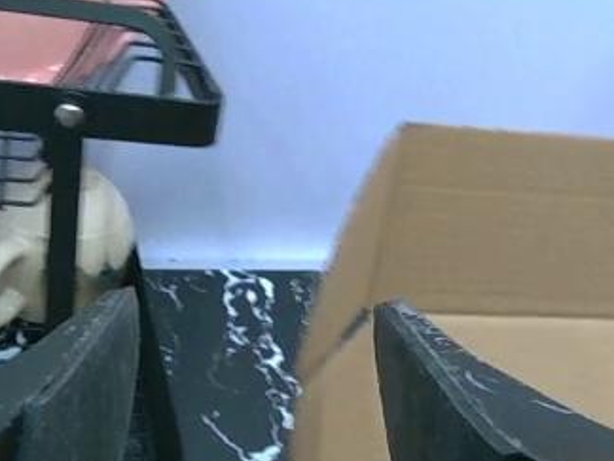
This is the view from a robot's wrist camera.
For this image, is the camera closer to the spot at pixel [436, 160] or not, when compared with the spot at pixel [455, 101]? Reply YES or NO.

YES

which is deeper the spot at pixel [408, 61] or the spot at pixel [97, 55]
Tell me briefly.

The spot at pixel [408, 61], by depth.

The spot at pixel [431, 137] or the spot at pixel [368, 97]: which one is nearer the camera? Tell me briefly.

That's the spot at pixel [431, 137].

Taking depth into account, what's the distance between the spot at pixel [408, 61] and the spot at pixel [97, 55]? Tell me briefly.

Around 27.9 cm.

